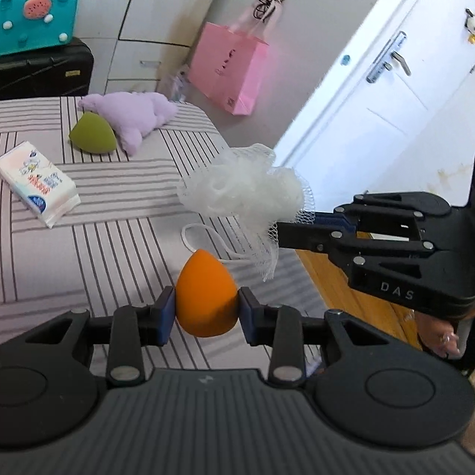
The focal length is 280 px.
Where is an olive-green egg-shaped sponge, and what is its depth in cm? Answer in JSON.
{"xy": [92, 134], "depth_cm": 25.4}
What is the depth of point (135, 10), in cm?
75.9
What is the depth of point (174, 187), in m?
0.291
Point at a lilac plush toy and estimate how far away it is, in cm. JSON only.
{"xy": [133, 114], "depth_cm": 29.0}
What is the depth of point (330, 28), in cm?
55.1
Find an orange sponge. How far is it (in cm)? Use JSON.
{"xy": [206, 287], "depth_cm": 14.9}
